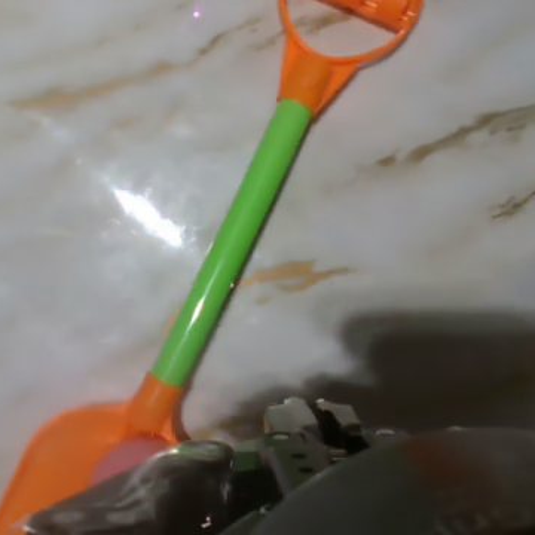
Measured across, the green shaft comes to 2.0 cm.
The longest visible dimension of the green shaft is 16.5 cm.
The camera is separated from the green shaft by 36.3 cm.
